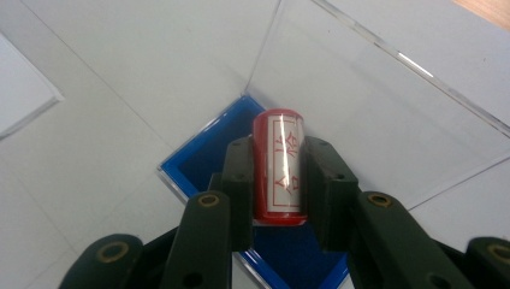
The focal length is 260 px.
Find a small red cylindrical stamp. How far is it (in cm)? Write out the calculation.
Position in the image: (278, 135)
Endpoints: (278, 108), (280, 224)
Apparent size = √((280 - 278)² + (224 - 108)²) = 116 px
Physical size ≈ 4.4 cm
Distance from the camera = focal length × physical size / apparent size = 260 × 4.4 / 116 = 9.9 cm
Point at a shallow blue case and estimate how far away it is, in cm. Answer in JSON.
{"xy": [289, 261], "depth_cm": 16.0}
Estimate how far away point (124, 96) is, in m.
0.214
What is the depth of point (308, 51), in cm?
23.7
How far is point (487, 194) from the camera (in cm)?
19.7
